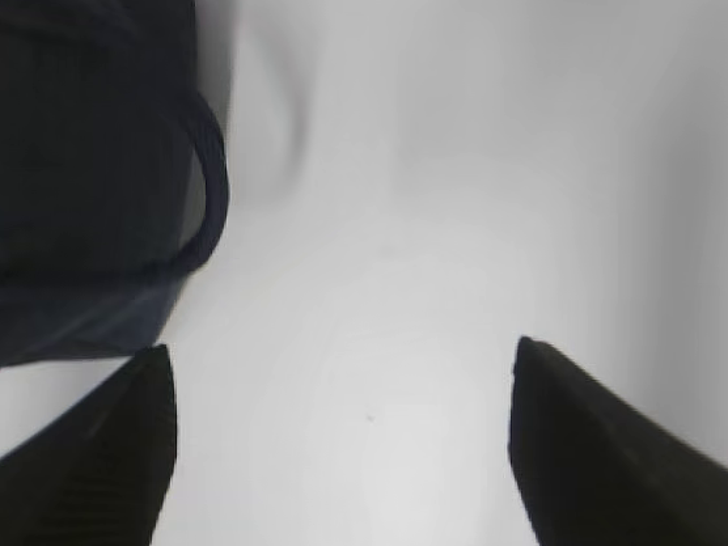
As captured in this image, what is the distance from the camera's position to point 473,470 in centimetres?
36.2

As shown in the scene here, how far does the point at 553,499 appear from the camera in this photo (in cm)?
10.3

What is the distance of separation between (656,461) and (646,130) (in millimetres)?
290

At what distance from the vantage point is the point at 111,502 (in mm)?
91

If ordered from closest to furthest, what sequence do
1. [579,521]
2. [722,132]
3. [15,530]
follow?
[15,530]
[579,521]
[722,132]

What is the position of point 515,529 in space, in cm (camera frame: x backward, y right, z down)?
(-36.0, 8.2, 14.0)

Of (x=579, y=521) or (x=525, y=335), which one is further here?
(x=525, y=335)

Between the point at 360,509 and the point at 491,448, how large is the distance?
8.4cm

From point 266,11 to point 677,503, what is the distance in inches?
13.81

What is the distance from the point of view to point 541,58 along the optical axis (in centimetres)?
34.2

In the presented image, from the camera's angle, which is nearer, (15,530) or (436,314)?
(15,530)

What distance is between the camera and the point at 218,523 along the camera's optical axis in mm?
389

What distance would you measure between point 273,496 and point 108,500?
0.310 meters

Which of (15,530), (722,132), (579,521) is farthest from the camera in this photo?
(722,132)

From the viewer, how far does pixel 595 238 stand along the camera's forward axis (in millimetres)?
344

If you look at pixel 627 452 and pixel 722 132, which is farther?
pixel 722 132

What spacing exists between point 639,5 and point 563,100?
57 millimetres

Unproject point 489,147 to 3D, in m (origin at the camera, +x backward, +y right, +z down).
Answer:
(-0.352, 0.068, -0.069)

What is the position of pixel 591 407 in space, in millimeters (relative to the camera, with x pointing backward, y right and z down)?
(-94, 33, 19)

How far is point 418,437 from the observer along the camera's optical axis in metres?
0.366

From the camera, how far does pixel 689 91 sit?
0.326 m

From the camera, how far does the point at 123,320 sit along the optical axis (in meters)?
0.349

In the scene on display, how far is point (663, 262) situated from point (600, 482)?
0.920 feet
